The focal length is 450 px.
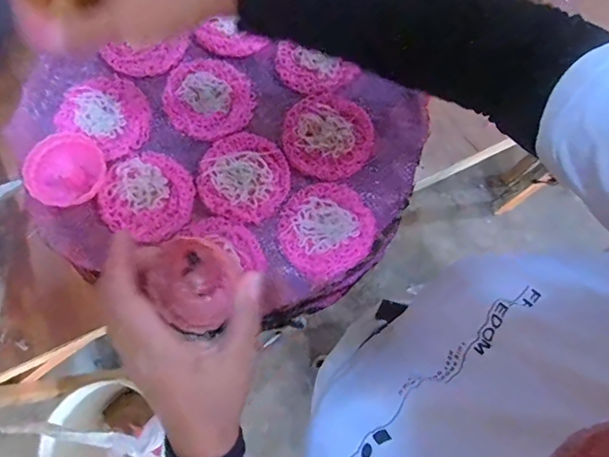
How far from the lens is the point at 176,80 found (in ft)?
1.36

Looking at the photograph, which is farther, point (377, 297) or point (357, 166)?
point (377, 297)

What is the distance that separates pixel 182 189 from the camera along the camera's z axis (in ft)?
1.26

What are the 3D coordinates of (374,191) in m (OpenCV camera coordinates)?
(0.060, -0.031, 0.385)

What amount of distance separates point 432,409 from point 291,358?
109.4 cm

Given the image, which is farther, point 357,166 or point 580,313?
point 357,166

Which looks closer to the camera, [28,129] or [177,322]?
[177,322]

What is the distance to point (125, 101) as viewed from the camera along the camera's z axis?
404 mm

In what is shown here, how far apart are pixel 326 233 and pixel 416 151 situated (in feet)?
0.36

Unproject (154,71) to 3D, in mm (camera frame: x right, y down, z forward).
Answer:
(-138, -145, 415)

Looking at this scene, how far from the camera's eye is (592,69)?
254mm

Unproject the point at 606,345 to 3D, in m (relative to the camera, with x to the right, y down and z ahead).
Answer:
(0.144, 0.056, 0.216)

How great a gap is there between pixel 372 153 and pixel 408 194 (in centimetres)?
4.8

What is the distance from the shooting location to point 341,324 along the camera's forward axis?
1337mm

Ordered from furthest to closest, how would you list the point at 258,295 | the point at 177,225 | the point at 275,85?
the point at 275,85 > the point at 177,225 > the point at 258,295

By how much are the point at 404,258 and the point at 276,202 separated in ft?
3.43

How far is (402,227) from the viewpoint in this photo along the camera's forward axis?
1409mm

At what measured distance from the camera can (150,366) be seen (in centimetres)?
25.9

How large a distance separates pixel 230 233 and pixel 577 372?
0.843 feet

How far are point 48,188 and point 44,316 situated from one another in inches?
6.45

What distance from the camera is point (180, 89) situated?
1.346 ft

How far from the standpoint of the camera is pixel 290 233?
0.38 m

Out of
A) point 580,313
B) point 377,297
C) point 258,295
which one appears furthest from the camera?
point 377,297
